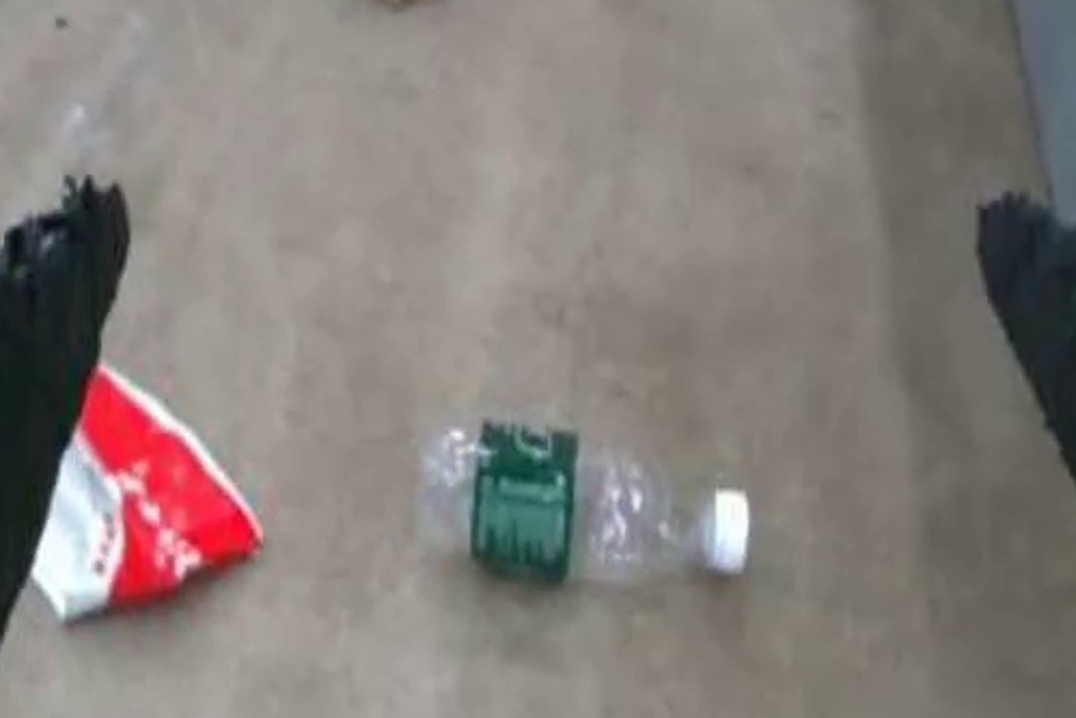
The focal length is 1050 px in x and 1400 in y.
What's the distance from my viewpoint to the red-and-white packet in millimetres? 589 mm or so.
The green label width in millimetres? Probably around 51 mm.
